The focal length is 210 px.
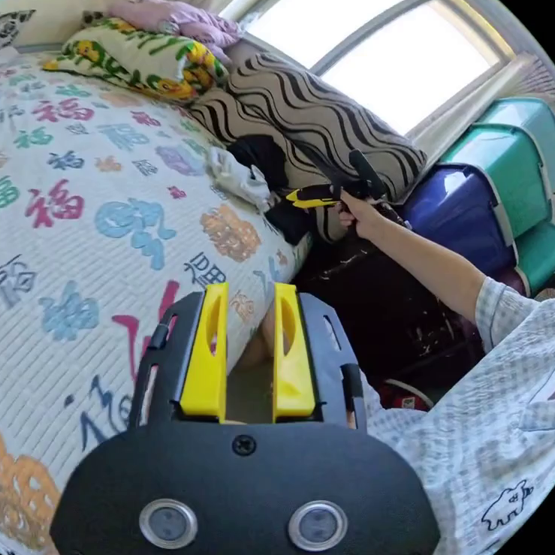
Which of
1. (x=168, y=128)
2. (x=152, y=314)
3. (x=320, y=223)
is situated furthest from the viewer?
(x=320, y=223)

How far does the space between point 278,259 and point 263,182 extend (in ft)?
1.037

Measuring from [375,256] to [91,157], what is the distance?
3.138 ft

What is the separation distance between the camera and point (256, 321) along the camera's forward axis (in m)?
0.498

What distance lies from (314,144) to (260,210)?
505mm

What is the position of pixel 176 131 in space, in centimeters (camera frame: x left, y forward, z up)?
(41.7, 70.6, 63.7)

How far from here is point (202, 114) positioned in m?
0.904

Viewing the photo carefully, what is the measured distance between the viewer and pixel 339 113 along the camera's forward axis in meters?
0.838

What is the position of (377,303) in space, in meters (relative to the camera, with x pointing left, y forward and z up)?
(-0.413, 0.817, -0.103)

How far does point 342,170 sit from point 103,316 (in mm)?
1112

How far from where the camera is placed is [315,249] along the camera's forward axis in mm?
1099

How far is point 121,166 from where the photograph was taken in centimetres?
40.3

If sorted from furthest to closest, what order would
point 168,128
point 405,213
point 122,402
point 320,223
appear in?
point 320,223 > point 405,213 > point 168,128 > point 122,402

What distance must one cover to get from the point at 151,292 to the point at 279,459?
0.359 metres

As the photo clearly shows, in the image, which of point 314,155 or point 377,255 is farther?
point 314,155

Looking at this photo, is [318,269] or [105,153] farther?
[318,269]

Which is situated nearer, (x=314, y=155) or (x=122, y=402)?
(x=122, y=402)

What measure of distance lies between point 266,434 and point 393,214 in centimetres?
85.7

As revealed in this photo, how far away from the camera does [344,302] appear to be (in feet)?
2.791

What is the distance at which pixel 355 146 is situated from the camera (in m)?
0.845

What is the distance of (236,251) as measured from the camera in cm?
55.8

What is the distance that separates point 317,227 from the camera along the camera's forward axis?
3.478ft

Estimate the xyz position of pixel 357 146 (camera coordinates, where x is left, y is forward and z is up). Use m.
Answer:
(-0.403, 0.869, 0.626)
